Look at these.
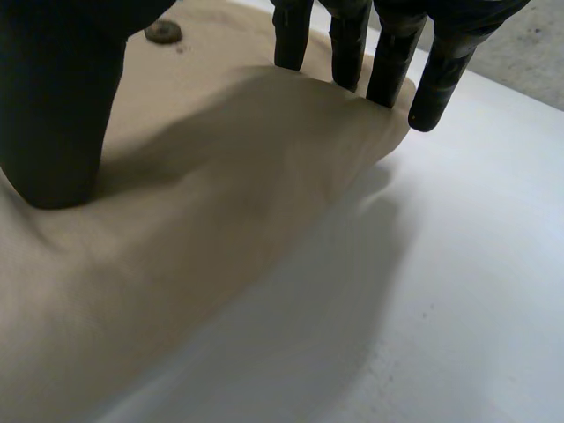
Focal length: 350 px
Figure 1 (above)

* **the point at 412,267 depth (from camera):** 280 mm
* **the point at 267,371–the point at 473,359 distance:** 145 mm
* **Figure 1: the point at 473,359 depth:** 240 mm
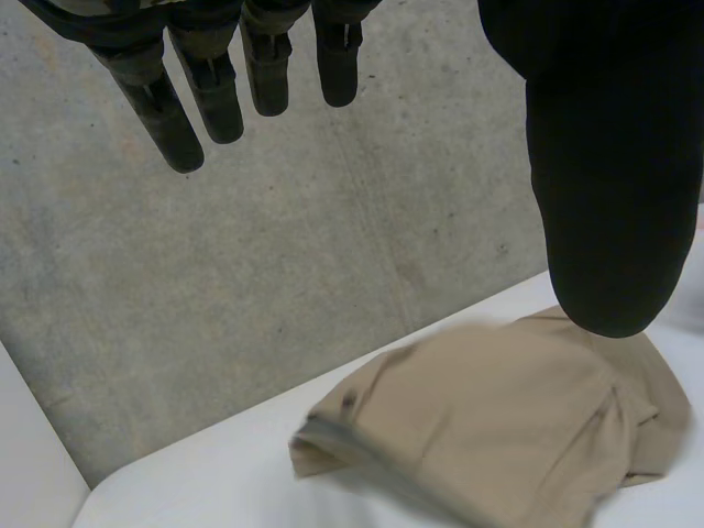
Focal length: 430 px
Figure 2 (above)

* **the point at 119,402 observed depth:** 660 mm
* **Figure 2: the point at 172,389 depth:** 678 mm
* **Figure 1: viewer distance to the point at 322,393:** 211 mm
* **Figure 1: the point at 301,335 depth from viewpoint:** 233 mm
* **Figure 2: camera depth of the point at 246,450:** 602 mm
